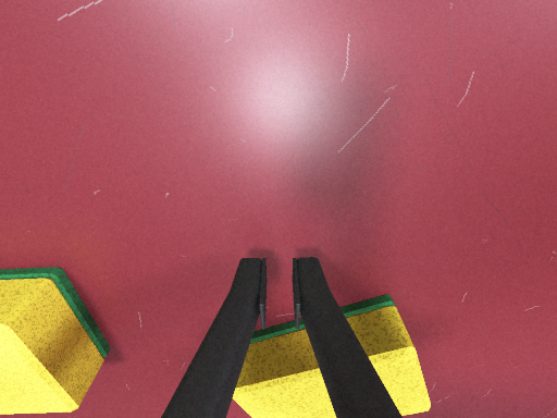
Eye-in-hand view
Prompt: Quick one: depth of the spot at pixel (532, 359)? [cm] No need to be exact.
Response: 17 cm

Prompt: hey which is further back, the sponge seen at (296, 376) or the spot at pixel (114, 112)
Response: The sponge seen at (296, 376)

Prompt: is the spot at pixel (322, 119) more distant from the lens than the spot at pixel (141, 394)
Response: No

Prompt: Checking: how far is the spot at pixel (406, 222) from my camera right now? [cm] No need to be exact.
Response: 11 cm

